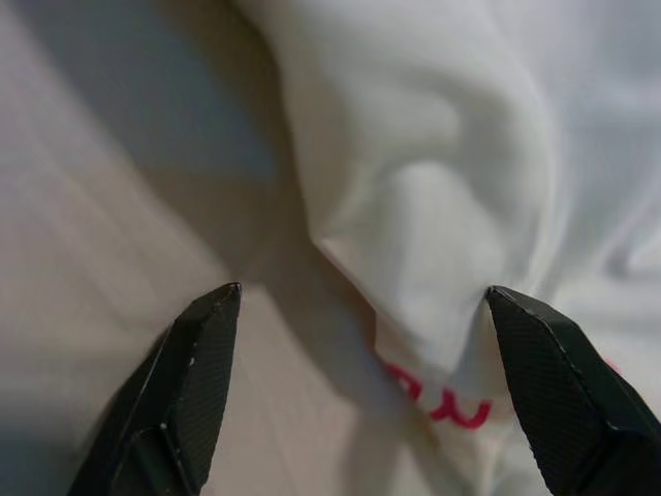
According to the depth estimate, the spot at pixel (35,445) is 8.5cm from the camera.
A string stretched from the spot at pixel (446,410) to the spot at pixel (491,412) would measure 1.3cm.
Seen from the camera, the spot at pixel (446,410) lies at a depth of 11.4cm.
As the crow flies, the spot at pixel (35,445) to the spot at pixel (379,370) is 8.8cm.
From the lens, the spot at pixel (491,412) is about 11.6cm away.
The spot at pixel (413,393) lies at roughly 11.4cm from the camera.
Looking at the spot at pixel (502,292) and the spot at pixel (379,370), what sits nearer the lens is the spot at pixel (502,292).
